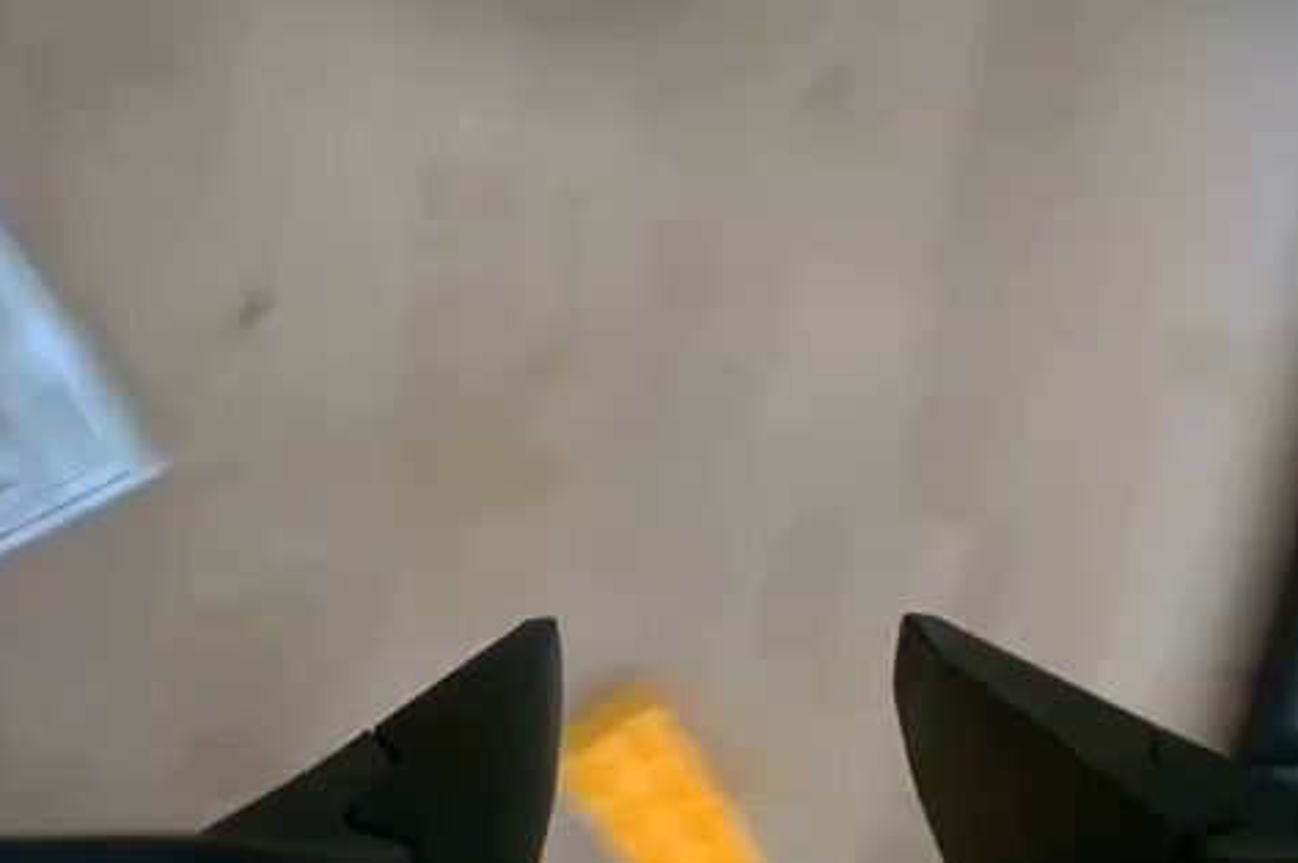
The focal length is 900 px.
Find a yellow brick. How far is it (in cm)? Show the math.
Location: (664, 806)
Edges: (600, 841), (707, 764)
Size in the image = √((707 - 600)² + (841 - 764)²) = 132 px
Real size ≈ 3.5 cm
Depth = focal length × real size / size in the image = 900 × 3.5 / 132 = 23.9 cm
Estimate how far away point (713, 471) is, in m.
0.25
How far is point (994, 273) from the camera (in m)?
0.26
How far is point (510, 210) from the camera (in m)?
0.22
